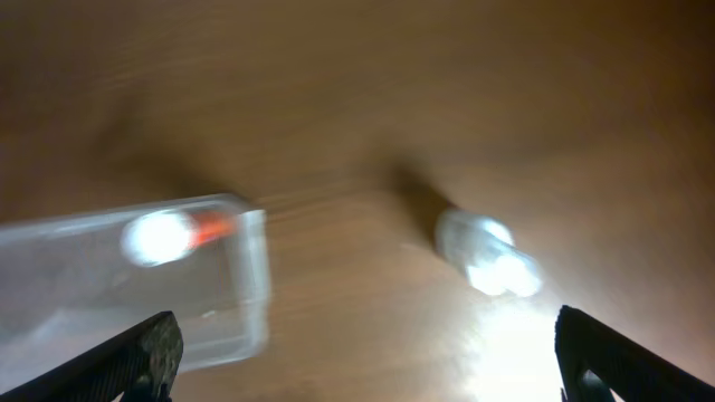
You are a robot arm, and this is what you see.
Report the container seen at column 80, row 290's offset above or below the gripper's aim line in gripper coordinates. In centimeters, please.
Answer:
It's 17.1 cm down.
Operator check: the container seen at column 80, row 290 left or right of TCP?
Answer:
For the container seen at column 80, row 290, it's left.
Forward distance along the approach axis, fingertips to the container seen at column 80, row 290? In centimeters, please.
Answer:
Roughly 22.7 cm ahead of the tips.
